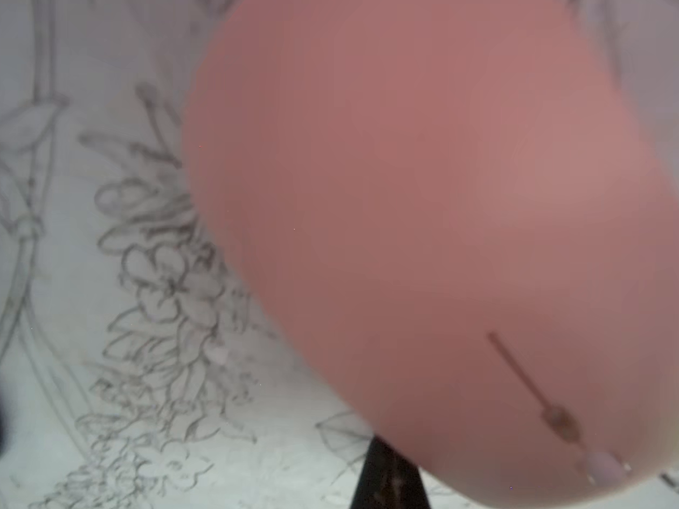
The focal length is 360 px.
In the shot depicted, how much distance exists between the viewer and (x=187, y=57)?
0.07 m

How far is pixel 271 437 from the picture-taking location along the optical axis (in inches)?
3.95

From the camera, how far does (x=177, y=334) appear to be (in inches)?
3.57

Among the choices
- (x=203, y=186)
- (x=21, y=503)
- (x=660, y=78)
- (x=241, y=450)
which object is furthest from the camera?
(x=21, y=503)

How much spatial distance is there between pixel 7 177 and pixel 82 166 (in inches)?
0.64

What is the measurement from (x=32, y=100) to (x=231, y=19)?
4.1 centimetres

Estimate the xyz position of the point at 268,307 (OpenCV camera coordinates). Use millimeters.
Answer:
(-15, 11, 82)

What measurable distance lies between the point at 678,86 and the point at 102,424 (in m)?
0.15

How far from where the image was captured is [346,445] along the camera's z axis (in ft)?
0.32

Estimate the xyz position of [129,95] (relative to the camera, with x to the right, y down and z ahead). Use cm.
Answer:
(-3.6, -2.6, 6.9)

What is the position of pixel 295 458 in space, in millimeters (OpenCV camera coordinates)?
(-11, 52, 102)

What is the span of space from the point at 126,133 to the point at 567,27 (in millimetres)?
78

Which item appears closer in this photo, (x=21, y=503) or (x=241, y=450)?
(x=241, y=450)

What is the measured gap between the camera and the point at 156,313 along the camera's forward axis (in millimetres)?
89

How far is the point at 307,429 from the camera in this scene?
0.10m

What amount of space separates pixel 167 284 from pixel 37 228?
27 mm

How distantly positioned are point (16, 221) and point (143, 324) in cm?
3.1

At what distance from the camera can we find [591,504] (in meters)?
0.09

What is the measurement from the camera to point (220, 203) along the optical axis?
0.244ft

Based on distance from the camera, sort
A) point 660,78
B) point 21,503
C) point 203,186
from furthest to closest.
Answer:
1. point 21,503
2. point 203,186
3. point 660,78

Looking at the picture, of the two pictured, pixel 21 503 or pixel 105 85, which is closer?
pixel 105 85

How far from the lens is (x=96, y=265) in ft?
0.28
